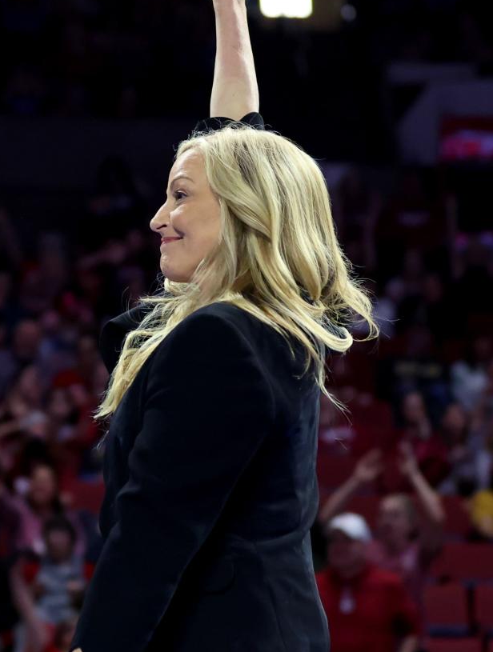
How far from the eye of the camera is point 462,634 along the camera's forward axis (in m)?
13.8

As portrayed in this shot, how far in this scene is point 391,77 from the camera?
27.6 m

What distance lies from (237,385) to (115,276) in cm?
1699

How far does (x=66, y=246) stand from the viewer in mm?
24159

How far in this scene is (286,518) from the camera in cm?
408

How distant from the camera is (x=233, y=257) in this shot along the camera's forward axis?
416 centimetres

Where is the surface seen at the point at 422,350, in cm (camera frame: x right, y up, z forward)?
(108, -15, 1968)

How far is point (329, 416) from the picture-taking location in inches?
705

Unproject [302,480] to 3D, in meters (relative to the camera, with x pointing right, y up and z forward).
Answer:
(0.07, -0.20, 4.16)

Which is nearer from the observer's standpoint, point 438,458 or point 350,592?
point 350,592

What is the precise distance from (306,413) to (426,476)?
42.0 ft

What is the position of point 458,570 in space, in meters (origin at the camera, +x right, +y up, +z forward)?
(1.02, -1.18, 15.43)

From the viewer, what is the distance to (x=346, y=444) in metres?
17.6

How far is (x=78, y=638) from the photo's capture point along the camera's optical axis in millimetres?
3841

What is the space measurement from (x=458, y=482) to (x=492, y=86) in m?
9.94

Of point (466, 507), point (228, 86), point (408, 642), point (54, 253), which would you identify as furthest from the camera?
point (54, 253)

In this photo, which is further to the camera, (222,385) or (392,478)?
(392,478)

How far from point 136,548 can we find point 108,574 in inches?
1.8

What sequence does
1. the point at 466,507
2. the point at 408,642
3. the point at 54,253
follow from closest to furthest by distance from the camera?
the point at 408,642 < the point at 466,507 < the point at 54,253

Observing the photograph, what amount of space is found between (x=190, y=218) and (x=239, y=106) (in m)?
0.94

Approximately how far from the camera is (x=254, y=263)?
415 cm

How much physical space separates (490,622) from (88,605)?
10.7m
